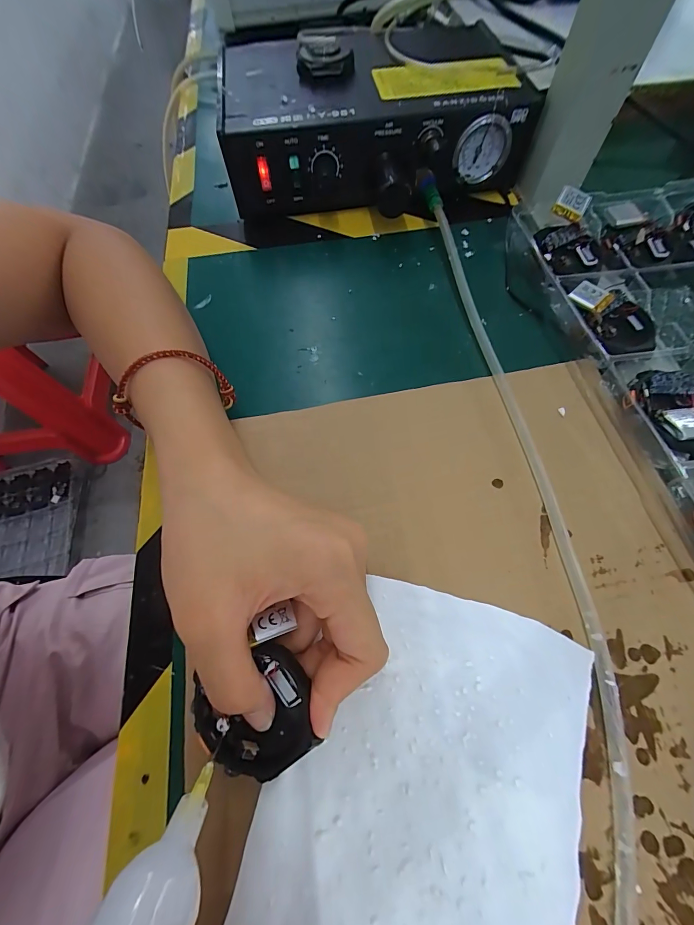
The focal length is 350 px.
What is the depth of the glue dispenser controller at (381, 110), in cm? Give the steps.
Edge pixels: (217, 129), (543, 108)
True size ≈ 27.6 cm
Size in pixels = √((543 − 217)² + (129 − 108)²) = 327 px
Depth = focal length × true size / size in pixels = 350 × 27.6 / 327 = 29.5 cm
